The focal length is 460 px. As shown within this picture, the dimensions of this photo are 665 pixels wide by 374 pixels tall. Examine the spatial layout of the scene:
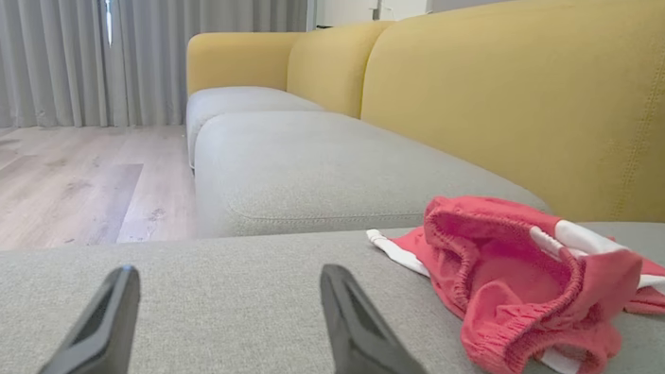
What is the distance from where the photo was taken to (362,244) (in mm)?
476

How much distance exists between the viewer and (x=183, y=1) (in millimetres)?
3476

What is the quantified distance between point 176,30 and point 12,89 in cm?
134.5

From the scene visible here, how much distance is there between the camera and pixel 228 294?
1.136 feet

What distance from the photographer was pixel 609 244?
285mm

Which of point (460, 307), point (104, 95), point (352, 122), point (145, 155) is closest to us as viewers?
point (460, 307)

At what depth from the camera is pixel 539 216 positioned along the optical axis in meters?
0.316

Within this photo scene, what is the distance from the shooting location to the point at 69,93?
3.349 metres

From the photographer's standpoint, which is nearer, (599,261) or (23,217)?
(599,261)

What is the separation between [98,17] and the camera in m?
3.312

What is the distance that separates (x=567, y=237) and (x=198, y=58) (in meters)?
2.792

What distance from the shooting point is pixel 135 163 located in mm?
2329

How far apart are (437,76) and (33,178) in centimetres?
176.9

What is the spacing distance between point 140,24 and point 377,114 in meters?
2.565

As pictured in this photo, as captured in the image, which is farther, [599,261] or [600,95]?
[600,95]

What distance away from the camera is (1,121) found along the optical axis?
324.2cm

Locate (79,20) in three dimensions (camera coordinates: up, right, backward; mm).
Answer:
(1270, -1863, -3275)

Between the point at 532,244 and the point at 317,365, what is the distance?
0.150 metres

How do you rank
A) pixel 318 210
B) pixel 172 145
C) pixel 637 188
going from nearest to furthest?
pixel 318 210, pixel 637 188, pixel 172 145

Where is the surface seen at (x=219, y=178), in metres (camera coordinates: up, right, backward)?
(0.017, -0.213, -0.869)

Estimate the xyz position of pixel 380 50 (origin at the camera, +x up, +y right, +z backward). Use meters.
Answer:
(0.453, 0.150, -1.678)

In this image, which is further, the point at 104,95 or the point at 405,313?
the point at 104,95

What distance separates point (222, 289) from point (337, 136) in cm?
83.8
